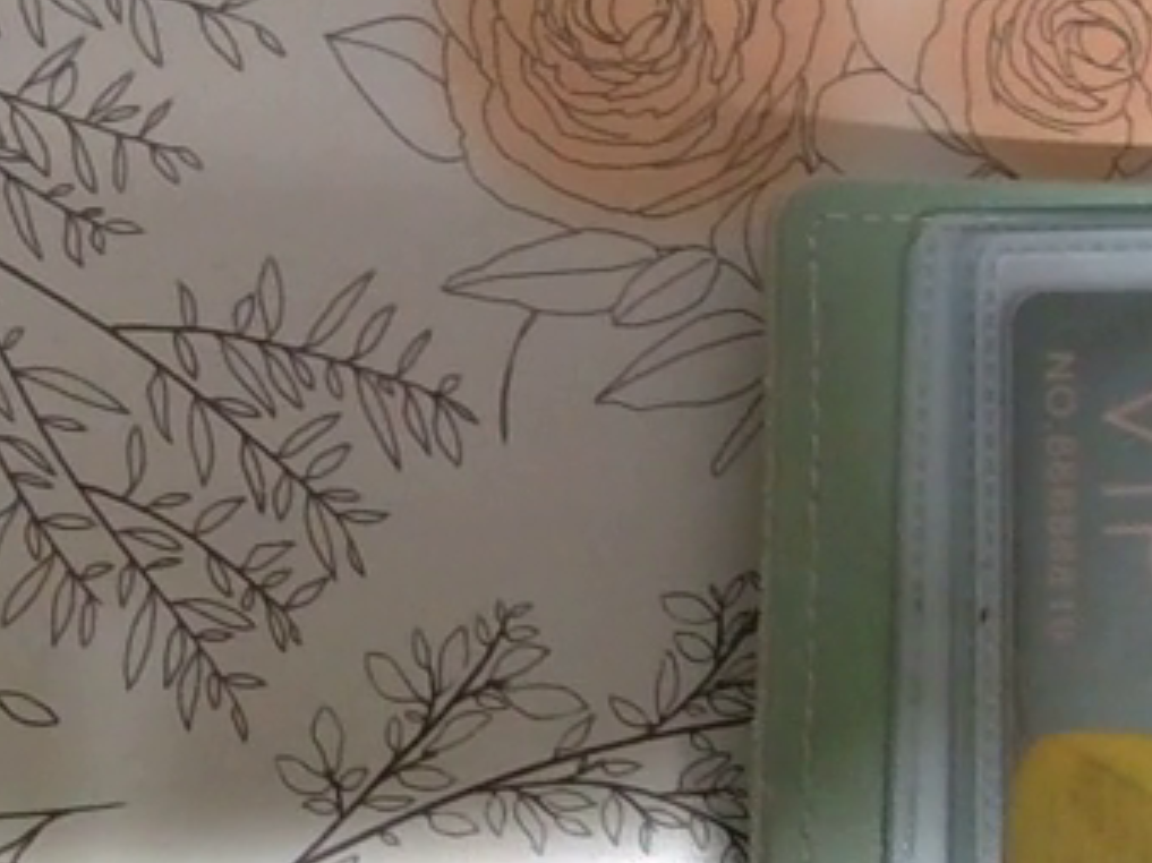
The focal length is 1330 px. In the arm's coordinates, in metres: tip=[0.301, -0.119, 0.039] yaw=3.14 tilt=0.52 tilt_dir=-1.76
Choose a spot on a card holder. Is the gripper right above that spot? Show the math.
Card holder: pixel (844, 674)
Where the gripper would land: (423, 696)
Gap right in the picture ≈ 0.037 m
Gap up in the picture ≈ 0.001 m
Picture right, in the arm's axes = (cos(yaw), sin(yaw)) = (cos(3.14), sin(3.14)) = (-1.000, 0.002)
Picture up, in the arm's axes = (-sin(yaw), cos(yaw)) = (-0.002, -1.000)
Move = gap right × picture right + gap up × picture up = 0.037 × (-1.000, 0.002) + 0.001 × (-0.002, -1.000) = (-0.037, -0.001) m
New position = tip + move = (0.301, -0.119) + (-0.037, -0.001) = (0.264, -0.120) m
Distance to move = √((-0.037)² + (-0.001)²) = 0.037 m
Lined up (within 0.02 m)? 0.037 ≥ 0.02, so no
